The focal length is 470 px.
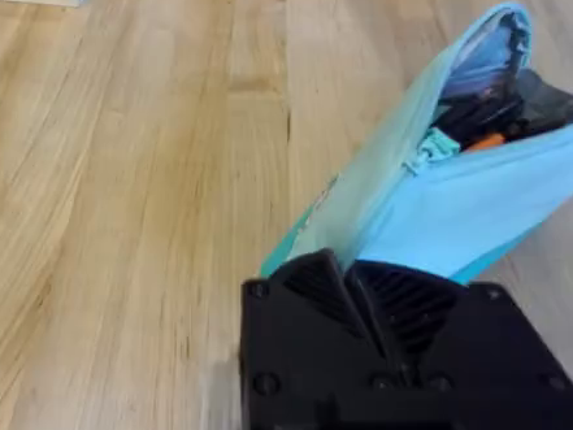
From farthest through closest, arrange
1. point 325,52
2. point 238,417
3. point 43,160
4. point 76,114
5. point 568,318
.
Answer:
point 325,52, point 76,114, point 43,160, point 568,318, point 238,417

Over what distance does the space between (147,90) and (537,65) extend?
1.009ft

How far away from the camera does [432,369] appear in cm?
11.1

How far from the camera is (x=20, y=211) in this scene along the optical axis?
0.929ft

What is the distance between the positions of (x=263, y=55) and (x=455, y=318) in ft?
0.993

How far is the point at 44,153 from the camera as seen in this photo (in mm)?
308

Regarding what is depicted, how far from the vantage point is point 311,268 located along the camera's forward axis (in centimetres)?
15.5

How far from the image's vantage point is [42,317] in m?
0.250

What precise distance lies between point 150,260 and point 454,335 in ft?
0.641

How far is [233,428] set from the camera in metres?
0.232

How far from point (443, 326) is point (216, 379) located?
0.494ft

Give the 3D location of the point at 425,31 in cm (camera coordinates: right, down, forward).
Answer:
(11.5, -15.3, 41.3)

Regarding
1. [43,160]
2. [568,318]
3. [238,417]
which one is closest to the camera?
[238,417]

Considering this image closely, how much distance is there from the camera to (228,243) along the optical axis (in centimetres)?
28.7

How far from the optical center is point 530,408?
0.316 ft

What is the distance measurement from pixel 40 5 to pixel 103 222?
0.238 m

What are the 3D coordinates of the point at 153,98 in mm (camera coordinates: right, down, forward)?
(-99, -87, 345)

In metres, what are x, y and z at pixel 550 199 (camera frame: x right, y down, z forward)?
(0.122, -0.007, 0.236)

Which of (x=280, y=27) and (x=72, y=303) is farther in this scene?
(x=280, y=27)

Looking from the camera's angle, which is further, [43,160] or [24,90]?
[24,90]

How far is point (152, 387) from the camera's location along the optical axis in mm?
237

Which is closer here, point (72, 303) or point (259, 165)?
point (72, 303)

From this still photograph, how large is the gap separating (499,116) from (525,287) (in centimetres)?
10.2
